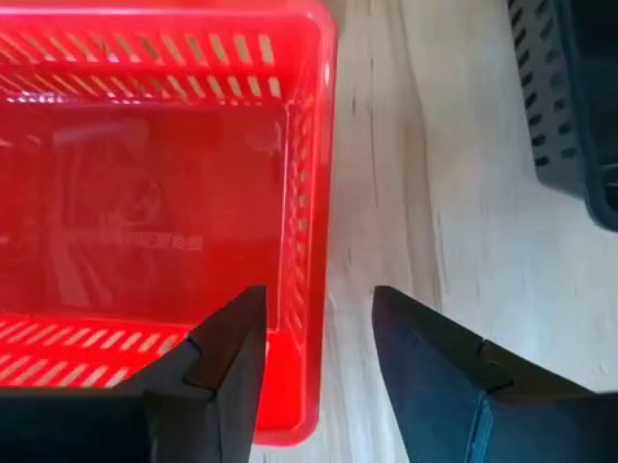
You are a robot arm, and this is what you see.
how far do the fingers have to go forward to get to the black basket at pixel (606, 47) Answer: 6.9 cm
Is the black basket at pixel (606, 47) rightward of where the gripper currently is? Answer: Yes
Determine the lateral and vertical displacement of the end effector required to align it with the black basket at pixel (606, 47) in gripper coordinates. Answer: Right 10.6 cm, up 6.7 cm
